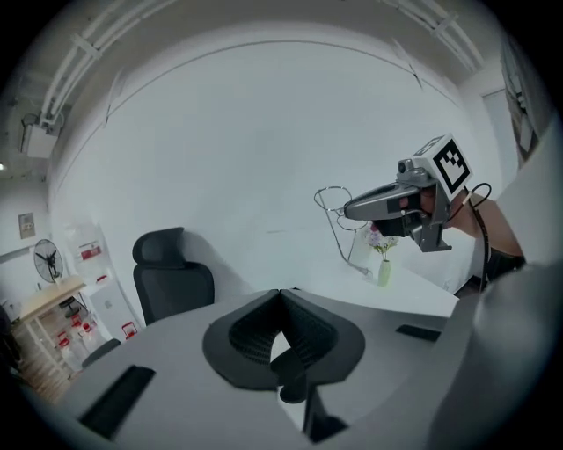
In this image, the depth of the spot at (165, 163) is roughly 47.4 centimeters.
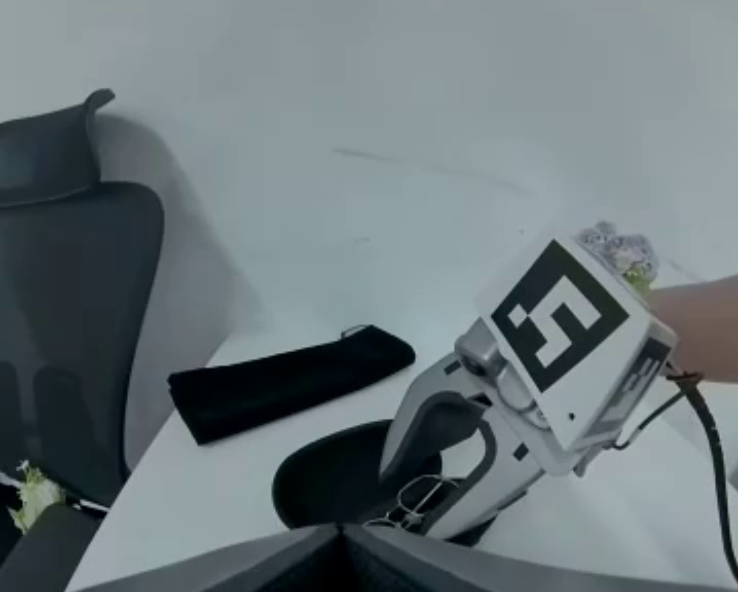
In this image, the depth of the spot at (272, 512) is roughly 19.7 centimeters.
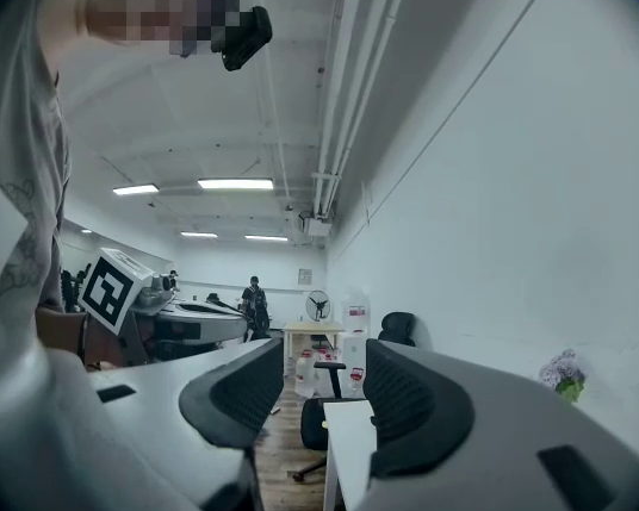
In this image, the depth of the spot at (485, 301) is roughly 53.2 centimeters.
